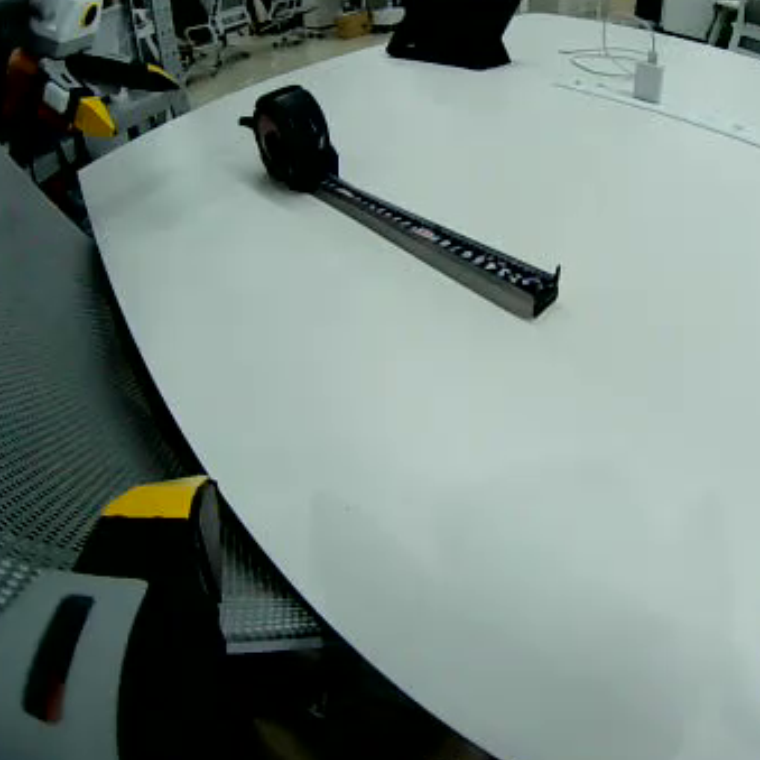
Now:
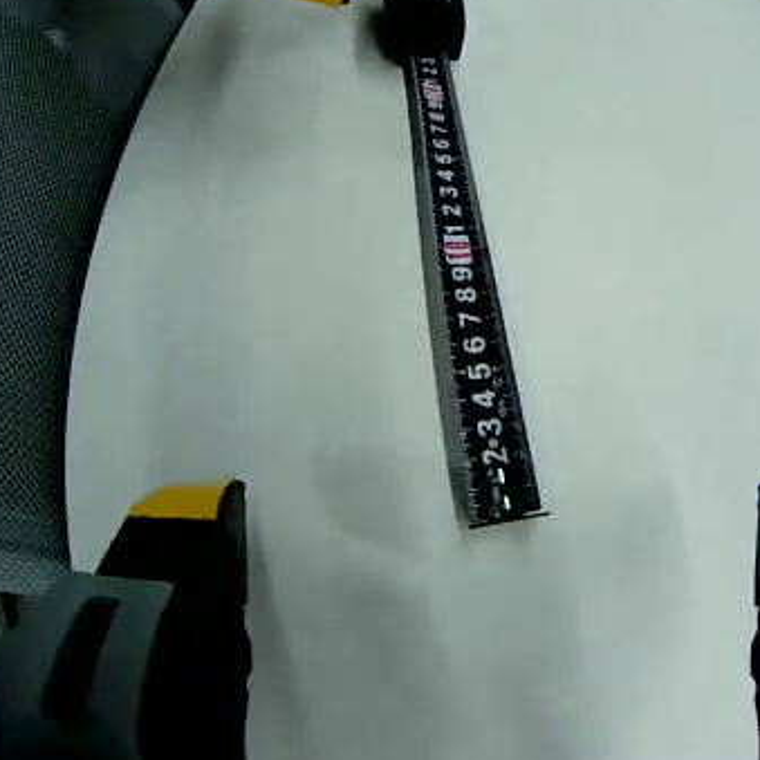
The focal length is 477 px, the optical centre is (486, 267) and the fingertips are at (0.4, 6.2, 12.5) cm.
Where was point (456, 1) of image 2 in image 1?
[324, 146]
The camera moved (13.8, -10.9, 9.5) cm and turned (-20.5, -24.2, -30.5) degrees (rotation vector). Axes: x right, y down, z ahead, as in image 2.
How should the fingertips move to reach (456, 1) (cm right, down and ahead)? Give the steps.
Same point in image 1: (324, 146)
Lens distortion: large, but it has little effect on this depth
Corrected for the turn = (324, 146) rotated by (20.5, 24.2, 30.5) degrees = (662, -77)
Disparity in x = 662 - 456 = 206 px
Pixels from centre = 662 - 486 = 176 px
Depth = (focal length * move right - pixels from centre * move ahead) / disparity = (477 * 13.8 - 176 * 9.5) / 206 = (6582.6 - 1672) / 206 = 4910.6 / 206 = 23.8 cm
Right of the camera: about -1.7 cm
Down from the camera: about -15.0 cm
Offset = (right, down, depth) - fingertips = (-1.7, -15.0, 23.8) - (0.4, 6.2, 12.5) = (-2.1, -21.2, 11.3) cm
Between the fingers? no
